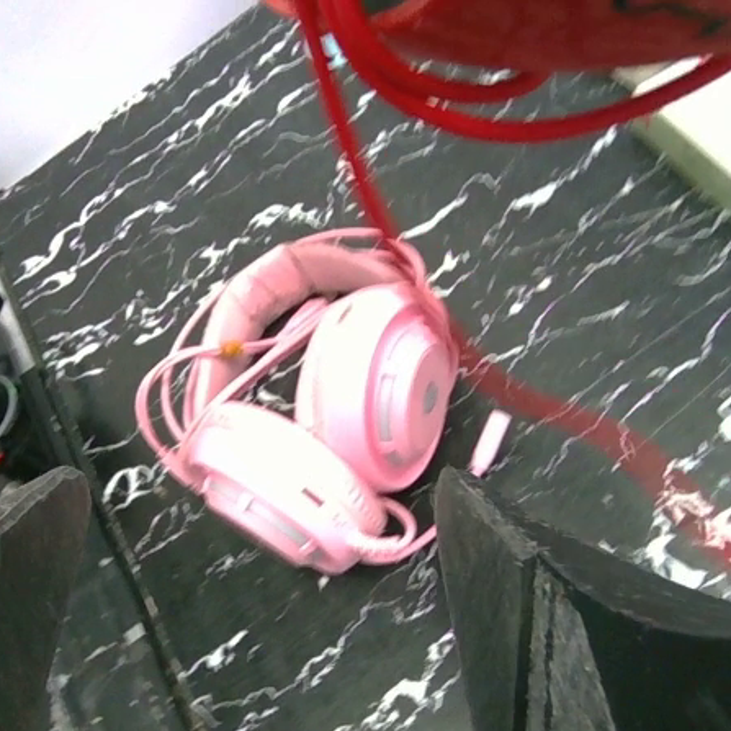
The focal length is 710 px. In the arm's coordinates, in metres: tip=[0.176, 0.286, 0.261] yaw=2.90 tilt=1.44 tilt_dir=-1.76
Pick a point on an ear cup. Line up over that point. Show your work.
Ear cup: at (376, 376)
Going straight down, the gripper lands at: (458, 681)
Gap right in the picture ≈ -0.004 m
Gap up in the picture ≈ 0.116 m
Picture right, in the arm's axes = (cos(yaw), sin(yaw)) = (cos(2.90), sin(2.90)) = (-0.971, 0.239)
Picture up, in the arm's axes = (-sin(yaw), cos(yaw)) = (-0.239, -0.971)
Move = gap right * picture right + gap up * picture up = -0.004 * (-0.971, 0.239) + 0.116 * (-0.239, -0.971) = (-0.024, -0.114) m
Goal = tip + move = (0.176, 0.286) + (-0.024, -0.114) = (0.152, 0.172) m
Length of the move = sqrt((-0.024)^2 + (-0.114)^2) = 0.116 m
Already lined up (within 0.02 m)? 0.116 >= 0.02, so no
